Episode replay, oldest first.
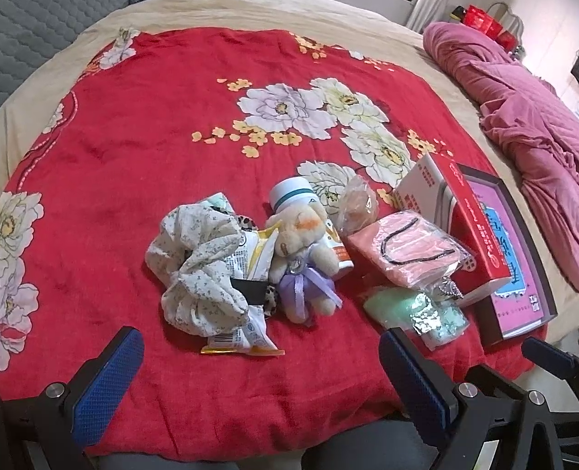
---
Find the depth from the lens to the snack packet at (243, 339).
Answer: Around 207 mm.
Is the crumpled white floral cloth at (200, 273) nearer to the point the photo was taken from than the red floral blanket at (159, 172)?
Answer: yes
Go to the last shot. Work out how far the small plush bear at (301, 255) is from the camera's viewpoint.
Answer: 234 mm or so.
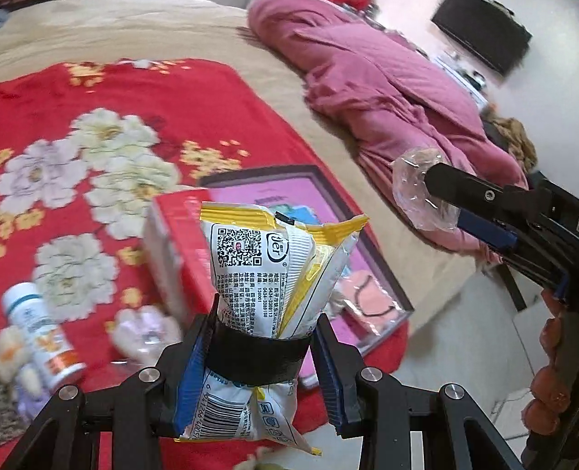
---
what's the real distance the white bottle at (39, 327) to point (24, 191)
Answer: Straight line: 226 mm.
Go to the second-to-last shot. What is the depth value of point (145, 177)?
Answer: Somewhere near 290 mm.
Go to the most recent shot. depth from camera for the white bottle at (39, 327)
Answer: About 173 mm from the camera.
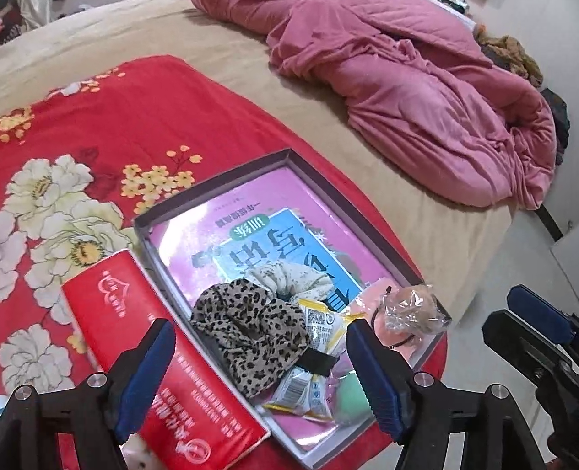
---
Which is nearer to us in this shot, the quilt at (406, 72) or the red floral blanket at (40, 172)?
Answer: The red floral blanket sits closer.
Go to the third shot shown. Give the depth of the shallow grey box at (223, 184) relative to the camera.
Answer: I'd estimate 335 mm.
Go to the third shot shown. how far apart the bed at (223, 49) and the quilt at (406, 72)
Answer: I'd say 470 mm.
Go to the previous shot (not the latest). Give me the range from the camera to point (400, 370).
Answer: That's 943 mm.
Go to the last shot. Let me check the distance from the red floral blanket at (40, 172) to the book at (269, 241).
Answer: About 364 mm, straight-line.
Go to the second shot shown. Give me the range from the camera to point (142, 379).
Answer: The camera is 68 mm from point (142, 379).
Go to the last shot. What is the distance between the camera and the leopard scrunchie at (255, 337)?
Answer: Around 240 mm.
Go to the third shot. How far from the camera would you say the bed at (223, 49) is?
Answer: The bed at (223, 49) sits about 614 mm away.
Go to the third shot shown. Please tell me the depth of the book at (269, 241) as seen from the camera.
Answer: About 319 mm.
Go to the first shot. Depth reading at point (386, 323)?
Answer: It's 239 mm away.
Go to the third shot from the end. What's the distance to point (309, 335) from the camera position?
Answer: Roughly 236 mm from the viewpoint.
